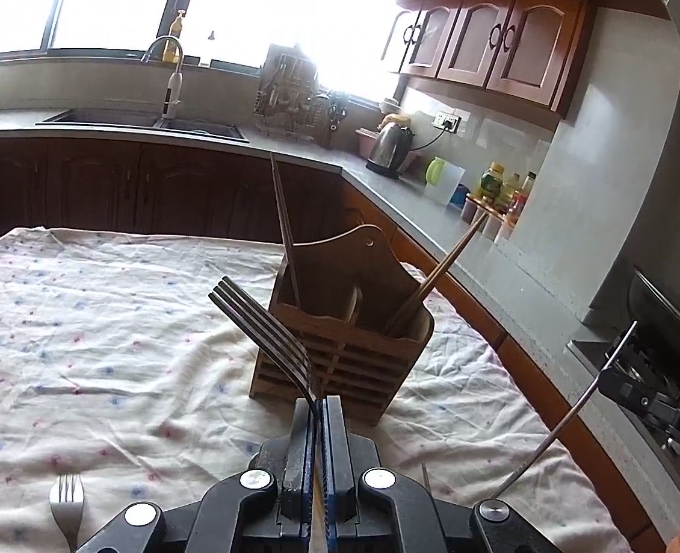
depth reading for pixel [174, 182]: 1.2 metres
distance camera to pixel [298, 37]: 1.7 metres
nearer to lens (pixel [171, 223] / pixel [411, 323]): pixel [411, 323]
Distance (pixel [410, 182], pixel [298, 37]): 1.0 metres
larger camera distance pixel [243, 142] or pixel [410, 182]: pixel [410, 182]
